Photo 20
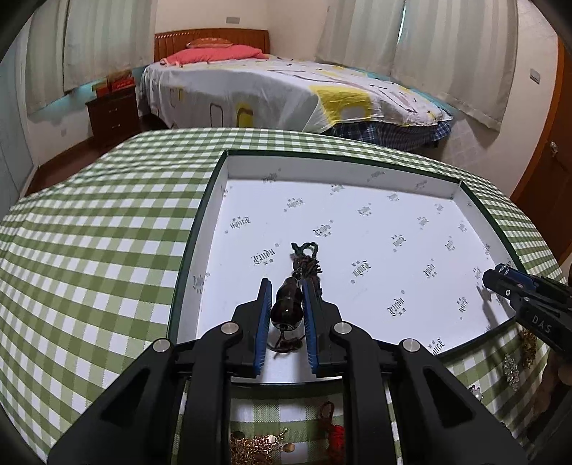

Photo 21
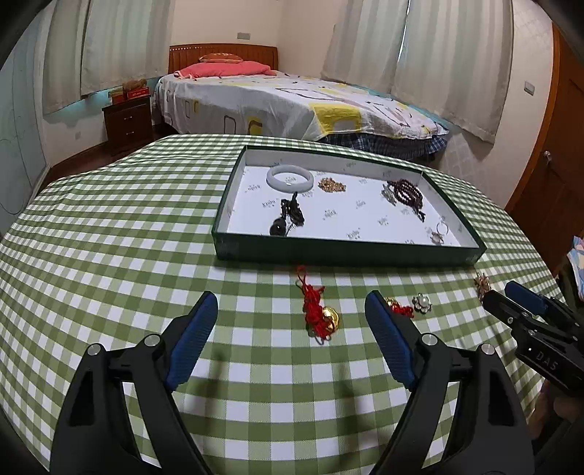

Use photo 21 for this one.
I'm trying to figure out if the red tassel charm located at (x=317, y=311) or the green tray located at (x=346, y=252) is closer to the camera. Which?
the red tassel charm
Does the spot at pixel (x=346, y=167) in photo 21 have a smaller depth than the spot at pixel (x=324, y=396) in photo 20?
no
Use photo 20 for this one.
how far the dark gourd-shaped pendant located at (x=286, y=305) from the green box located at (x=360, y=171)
approximately 19.2 centimetres
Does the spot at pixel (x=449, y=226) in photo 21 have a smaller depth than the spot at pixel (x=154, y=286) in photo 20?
no
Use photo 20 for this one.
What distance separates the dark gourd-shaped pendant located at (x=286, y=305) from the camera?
approximately 10.4 centimetres
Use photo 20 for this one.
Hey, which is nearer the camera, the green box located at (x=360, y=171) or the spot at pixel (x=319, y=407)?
the spot at pixel (x=319, y=407)
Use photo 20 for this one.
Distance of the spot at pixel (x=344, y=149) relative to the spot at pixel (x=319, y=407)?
approximately 37.6 centimetres
